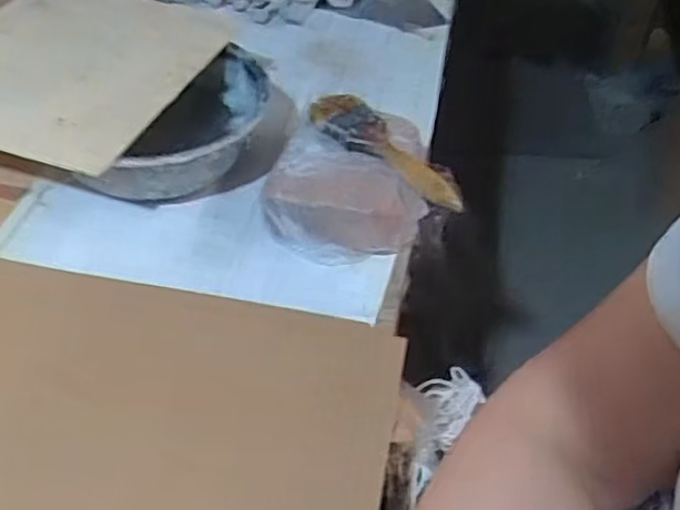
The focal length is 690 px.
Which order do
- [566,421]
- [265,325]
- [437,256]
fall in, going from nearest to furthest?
[566,421] → [265,325] → [437,256]

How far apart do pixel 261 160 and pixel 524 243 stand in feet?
3.640

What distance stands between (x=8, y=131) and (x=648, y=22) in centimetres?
165.3

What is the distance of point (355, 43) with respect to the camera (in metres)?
0.879

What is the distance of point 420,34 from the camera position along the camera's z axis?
2.922 feet

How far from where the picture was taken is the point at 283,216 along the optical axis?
0.599 meters

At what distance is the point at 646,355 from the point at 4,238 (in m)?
0.539

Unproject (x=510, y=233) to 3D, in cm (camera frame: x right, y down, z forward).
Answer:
(41.3, -5.2, 166.5)

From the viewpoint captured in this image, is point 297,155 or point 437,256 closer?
point 297,155

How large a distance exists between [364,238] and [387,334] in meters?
0.089

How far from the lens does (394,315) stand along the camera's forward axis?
0.564 meters

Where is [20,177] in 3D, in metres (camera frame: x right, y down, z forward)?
(-0.312, -0.075, 0.677)

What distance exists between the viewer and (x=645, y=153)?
1.586 metres

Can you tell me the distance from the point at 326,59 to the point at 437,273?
823mm

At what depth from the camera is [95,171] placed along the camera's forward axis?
0.569 meters

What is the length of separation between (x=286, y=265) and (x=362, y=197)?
92 mm

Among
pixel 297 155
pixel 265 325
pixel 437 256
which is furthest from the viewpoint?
pixel 437 256

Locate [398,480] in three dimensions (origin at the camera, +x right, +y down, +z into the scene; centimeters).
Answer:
(4.8, 18.3, 56.4)

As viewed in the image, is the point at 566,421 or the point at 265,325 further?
the point at 265,325

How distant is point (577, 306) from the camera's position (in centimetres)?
160.1

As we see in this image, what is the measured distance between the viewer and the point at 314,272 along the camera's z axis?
60.2cm

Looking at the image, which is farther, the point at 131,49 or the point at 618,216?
the point at 618,216

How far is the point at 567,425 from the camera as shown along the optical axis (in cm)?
33.1
